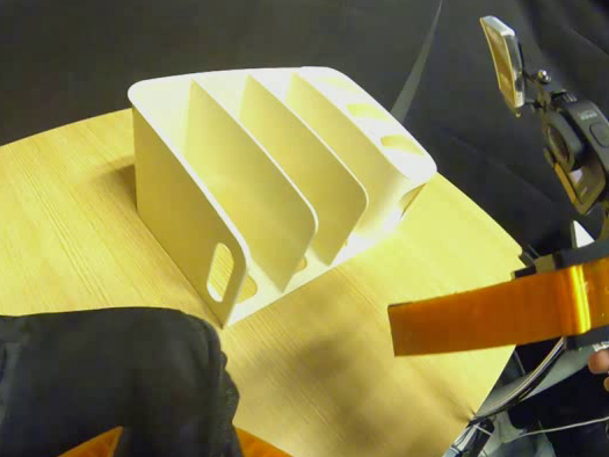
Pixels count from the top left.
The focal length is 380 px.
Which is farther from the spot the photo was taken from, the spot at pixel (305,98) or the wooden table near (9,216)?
spot at pixel (305,98)
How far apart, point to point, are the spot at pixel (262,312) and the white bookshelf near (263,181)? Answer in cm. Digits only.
17.8
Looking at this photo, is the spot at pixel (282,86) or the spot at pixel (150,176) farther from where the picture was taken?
spot at pixel (282,86)
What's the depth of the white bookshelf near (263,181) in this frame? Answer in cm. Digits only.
41.3
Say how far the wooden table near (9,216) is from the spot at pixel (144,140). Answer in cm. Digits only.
25.1
